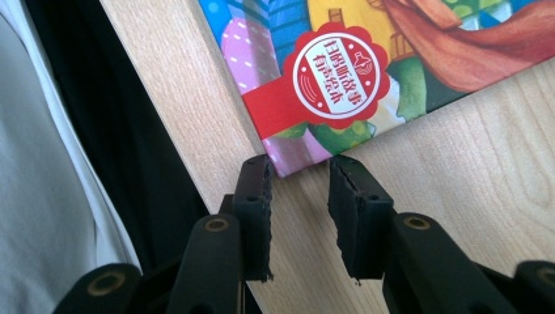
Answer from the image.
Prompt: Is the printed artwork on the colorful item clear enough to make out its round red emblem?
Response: Yes, the image is sharp enough to make out the emblem clearly.

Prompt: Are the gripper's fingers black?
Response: Yes, the gripper's fingers are black.

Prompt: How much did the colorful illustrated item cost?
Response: Can't tell from the photo.

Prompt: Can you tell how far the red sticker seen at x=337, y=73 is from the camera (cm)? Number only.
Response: 11.1

